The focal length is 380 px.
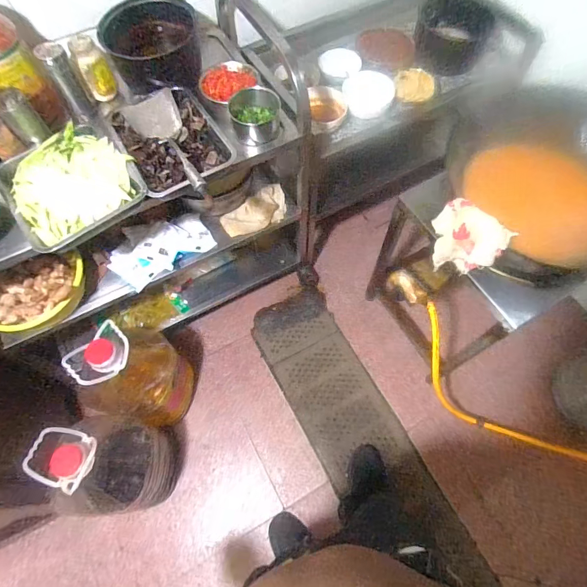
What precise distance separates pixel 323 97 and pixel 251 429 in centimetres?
111.3

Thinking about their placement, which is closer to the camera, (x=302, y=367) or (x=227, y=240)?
(x=227, y=240)

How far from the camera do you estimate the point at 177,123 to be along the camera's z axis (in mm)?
888

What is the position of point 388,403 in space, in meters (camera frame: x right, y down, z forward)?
(0.353, 0.408, 1.421)

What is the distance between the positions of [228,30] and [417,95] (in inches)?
22.40

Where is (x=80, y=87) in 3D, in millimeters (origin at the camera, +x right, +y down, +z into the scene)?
(-516, -499, 930)

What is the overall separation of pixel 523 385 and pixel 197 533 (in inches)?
48.84

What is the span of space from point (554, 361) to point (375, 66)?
45.99 inches

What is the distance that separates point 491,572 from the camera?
113.3 cm

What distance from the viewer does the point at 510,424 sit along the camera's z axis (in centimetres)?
139.6

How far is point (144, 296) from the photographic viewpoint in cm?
135.7

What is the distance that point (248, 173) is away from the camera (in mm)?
1074

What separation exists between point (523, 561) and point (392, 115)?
141.3 cm

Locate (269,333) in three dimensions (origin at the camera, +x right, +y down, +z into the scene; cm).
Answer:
(-9.8, 16.3, 155.7)

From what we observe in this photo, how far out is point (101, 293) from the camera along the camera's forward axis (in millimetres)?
1082

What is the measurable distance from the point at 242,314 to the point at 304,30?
40.78 inches

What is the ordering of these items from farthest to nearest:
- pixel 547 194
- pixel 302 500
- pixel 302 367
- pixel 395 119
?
pixel 302 367 > pixel 302 500 > pixel 395 119 > pixel 547 194

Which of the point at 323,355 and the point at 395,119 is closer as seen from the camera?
the point at 395,119

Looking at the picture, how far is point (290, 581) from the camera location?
1.134 ft

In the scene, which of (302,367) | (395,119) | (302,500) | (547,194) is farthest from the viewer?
(302,367)

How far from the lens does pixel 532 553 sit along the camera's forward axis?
118.2cm

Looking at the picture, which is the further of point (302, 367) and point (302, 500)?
point (302, 367)

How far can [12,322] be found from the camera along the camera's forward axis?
97.7 centimetres
